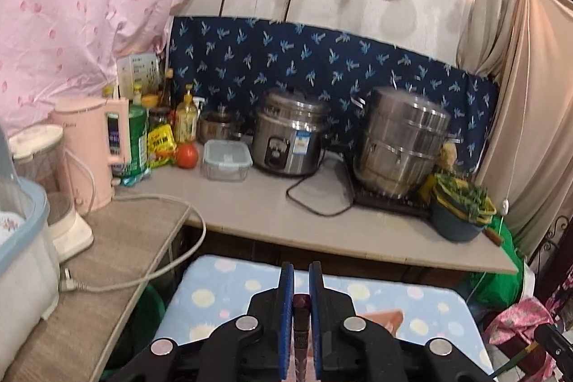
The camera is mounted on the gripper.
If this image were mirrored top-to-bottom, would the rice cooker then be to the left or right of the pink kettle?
right

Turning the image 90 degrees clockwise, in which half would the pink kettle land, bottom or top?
top

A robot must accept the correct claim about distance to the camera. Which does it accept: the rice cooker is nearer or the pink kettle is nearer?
the pink kettle is nearer

